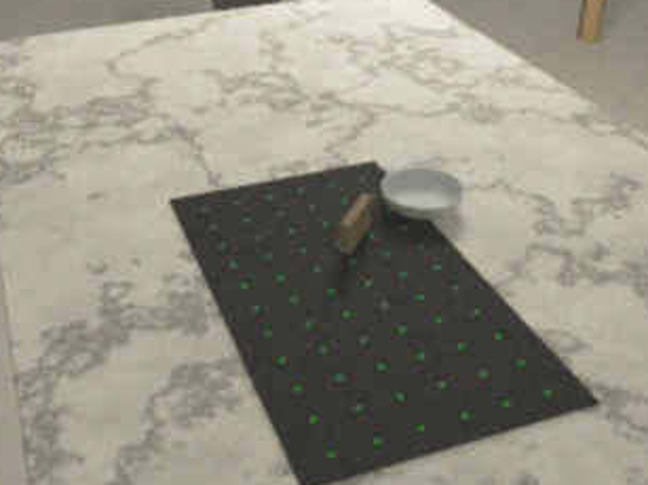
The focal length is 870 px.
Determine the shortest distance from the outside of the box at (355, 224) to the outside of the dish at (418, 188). approximately 23 mm
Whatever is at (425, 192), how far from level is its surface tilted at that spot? approximately 1°
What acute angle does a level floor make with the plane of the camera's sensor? approximately 56°
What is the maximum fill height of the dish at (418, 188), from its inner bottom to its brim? approximately 12 mm
